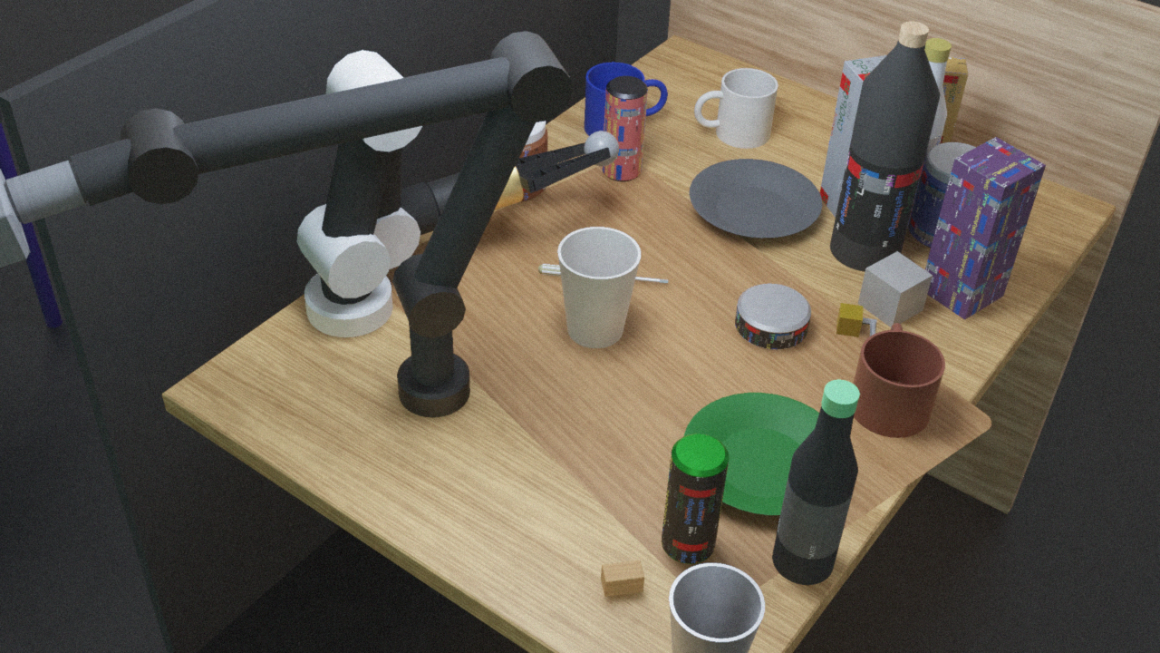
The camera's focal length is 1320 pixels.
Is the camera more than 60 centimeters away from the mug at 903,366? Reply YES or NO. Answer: YES
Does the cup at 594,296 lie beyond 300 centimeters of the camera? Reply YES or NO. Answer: NO
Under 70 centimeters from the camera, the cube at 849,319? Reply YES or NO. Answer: NO
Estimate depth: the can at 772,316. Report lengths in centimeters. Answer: 150 centimeters
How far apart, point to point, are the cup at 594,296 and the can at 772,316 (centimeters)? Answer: 21 centimeters
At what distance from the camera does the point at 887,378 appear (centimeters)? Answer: 147 centimeters
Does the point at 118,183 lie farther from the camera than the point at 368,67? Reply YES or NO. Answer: NO
